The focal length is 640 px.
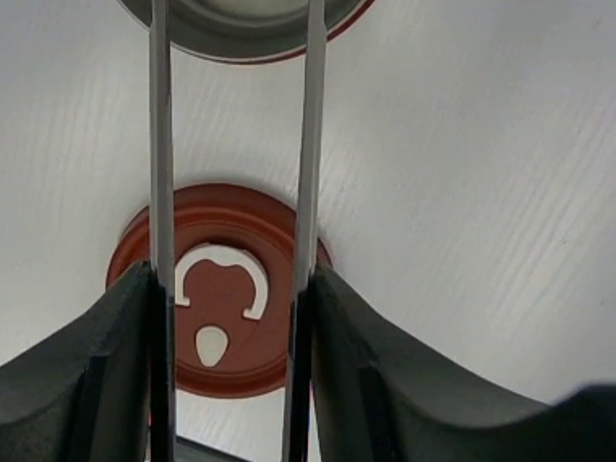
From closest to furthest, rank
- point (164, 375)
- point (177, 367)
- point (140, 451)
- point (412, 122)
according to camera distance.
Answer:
point (140, 451) < point (164, 375) < point (412, 122) < point (177, 367)

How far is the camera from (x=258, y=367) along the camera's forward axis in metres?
0.327

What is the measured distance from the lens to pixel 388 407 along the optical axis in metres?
0.074

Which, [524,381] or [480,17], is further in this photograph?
[524,381]

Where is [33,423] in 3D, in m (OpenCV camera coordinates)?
(-0.025, 0.017, 0.056)

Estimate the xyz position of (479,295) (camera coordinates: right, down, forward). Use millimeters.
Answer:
(83, 31, 324)

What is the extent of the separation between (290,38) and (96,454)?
19.9cm

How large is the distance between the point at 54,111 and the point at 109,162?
36 mm

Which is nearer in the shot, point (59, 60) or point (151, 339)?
point (151, 339)

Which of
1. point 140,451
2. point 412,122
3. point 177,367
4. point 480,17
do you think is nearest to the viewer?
point 140,451

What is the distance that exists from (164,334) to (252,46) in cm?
14.2

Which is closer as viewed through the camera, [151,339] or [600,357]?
[151,339]

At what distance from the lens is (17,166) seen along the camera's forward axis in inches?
11.82

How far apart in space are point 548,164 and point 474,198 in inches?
1.38

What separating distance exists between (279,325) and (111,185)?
10.8 cm

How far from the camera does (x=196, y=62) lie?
0.909 ft

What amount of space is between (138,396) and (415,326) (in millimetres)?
240

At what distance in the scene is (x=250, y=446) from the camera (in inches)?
14.64

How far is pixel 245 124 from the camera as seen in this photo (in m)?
0.288

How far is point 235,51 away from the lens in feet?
0.775

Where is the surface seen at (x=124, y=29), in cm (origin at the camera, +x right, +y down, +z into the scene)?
(-8.2, -8.9, 27.1)

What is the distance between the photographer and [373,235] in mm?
311

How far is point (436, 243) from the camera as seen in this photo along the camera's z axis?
0.312m
